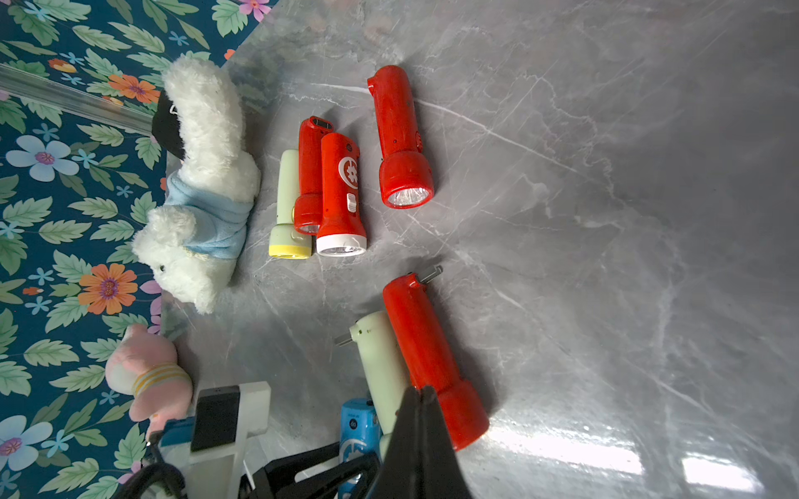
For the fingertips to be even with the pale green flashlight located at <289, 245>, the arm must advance 21.5 centimeters.
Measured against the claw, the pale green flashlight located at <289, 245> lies left.
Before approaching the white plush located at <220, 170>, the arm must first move 24.6 centimeters left and 0.7 centimeters up.
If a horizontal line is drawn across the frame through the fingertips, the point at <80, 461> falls below it.
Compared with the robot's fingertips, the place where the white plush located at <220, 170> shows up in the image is higher.
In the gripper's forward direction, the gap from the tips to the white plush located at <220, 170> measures 29.0 centimeters.
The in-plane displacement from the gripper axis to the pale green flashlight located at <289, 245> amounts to 14.0 centimeters left and 5.3 centimeters down.
